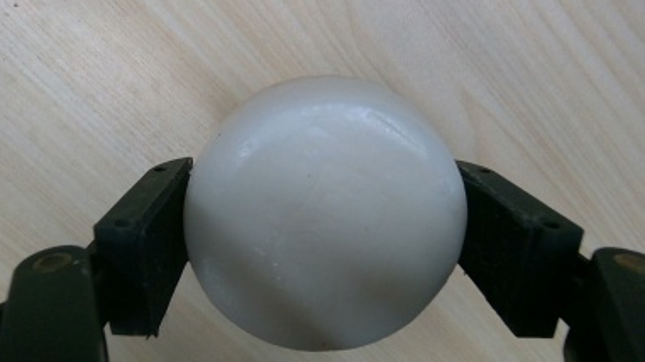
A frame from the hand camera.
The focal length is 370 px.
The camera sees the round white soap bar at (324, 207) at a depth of 76 millimetres.
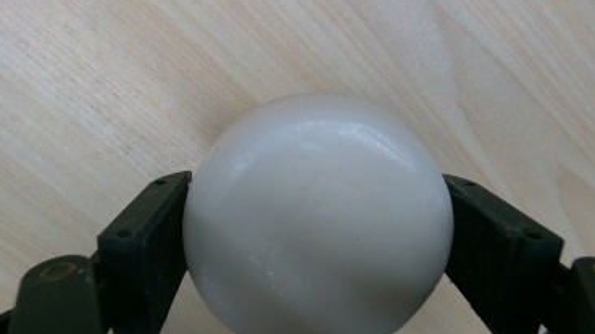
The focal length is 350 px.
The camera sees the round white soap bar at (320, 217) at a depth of 76 millimetres.
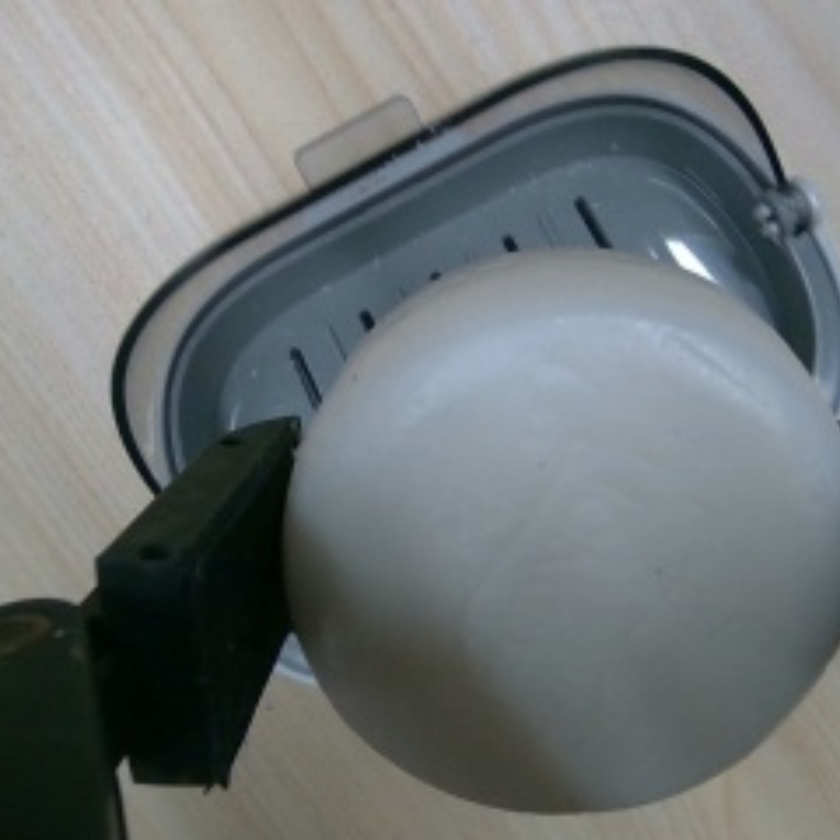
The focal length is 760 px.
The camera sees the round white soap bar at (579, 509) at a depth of 77 millimetres.
